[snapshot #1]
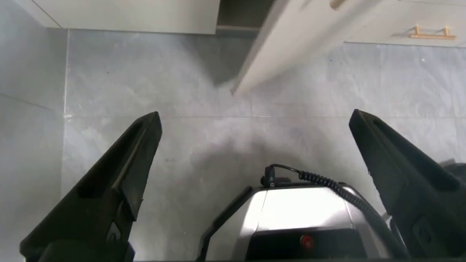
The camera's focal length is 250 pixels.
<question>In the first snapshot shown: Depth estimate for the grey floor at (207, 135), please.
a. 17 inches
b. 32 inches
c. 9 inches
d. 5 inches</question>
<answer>b</answer>
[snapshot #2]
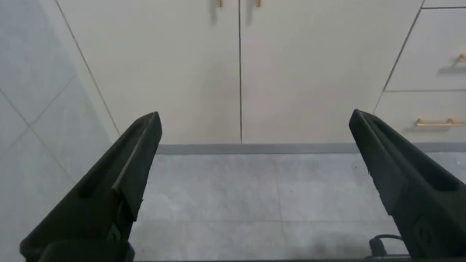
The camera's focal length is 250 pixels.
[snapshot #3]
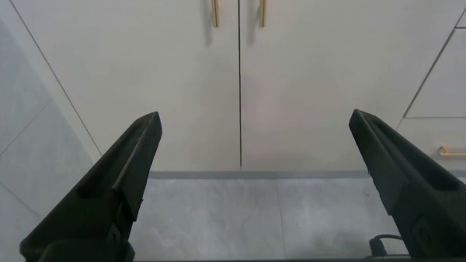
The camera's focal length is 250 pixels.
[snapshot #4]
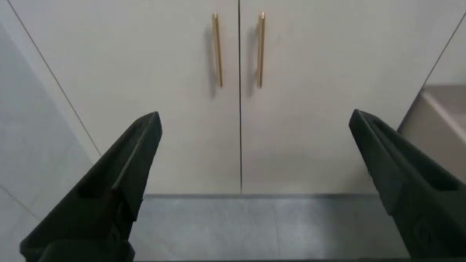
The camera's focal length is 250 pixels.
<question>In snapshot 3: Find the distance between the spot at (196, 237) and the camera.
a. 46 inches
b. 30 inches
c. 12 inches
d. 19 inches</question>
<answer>b</answer>
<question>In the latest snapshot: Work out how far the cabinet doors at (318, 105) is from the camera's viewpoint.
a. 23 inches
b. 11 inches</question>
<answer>a</answer>
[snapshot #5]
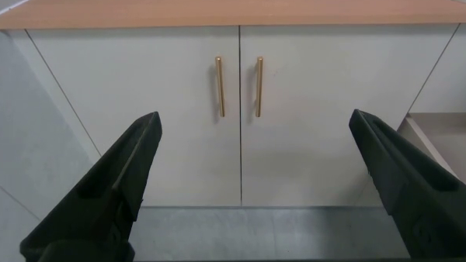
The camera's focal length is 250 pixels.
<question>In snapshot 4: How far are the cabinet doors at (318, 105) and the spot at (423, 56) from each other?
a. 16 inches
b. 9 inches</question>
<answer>b</answer>
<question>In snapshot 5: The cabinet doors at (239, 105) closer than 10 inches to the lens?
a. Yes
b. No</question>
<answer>b</answer>
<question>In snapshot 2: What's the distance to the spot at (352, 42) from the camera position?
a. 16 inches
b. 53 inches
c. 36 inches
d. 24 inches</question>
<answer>d</answer>
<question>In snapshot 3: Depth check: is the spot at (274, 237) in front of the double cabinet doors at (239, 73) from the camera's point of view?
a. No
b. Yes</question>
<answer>a</answer>
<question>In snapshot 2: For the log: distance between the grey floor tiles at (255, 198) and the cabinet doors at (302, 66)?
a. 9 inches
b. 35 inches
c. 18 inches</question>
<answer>c</answer>
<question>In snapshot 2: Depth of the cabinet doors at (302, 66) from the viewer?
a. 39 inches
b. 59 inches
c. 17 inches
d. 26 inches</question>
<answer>d</answer>
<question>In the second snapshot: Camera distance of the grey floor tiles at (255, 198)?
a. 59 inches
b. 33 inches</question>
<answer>b</answer>
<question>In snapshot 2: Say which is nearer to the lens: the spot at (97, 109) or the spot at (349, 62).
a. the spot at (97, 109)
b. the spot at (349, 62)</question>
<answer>b</answer>
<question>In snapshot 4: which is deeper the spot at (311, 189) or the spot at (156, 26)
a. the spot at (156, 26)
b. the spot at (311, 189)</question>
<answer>b</answer>
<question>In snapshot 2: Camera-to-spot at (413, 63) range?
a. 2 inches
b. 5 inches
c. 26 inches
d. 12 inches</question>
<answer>c</answer>
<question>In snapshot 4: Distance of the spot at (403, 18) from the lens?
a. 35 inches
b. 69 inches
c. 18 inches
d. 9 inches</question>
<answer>c</answer>
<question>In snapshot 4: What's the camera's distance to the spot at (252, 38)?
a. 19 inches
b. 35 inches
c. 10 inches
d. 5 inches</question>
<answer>a</answer>
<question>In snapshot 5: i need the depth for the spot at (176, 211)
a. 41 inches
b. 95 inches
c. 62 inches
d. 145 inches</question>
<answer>a</answer>
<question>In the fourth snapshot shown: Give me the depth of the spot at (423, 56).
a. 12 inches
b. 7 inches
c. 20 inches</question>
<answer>c</answer>
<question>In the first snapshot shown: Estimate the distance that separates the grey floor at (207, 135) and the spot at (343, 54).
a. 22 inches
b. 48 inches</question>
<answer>a</answer>
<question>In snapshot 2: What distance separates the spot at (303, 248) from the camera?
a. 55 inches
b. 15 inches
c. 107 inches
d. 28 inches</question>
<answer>d</answer>
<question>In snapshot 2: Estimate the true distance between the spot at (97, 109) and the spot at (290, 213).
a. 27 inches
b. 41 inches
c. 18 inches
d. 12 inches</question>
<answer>a</answer>
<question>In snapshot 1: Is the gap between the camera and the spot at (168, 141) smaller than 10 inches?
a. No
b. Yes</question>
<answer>a</answer>
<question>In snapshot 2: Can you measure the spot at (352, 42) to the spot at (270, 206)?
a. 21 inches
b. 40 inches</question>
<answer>a</answer>
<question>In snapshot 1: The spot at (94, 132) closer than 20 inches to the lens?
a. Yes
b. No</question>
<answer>b</answer>
